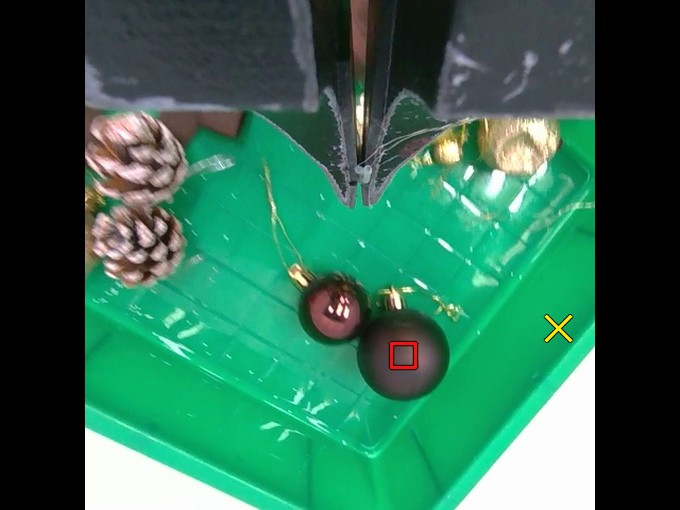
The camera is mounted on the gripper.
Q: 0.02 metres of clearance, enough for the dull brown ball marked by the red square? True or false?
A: false
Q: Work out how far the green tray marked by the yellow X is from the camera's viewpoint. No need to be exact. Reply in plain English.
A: In this image, the depth of the green tray marked by the yellow X is roughly 0.20 metres.
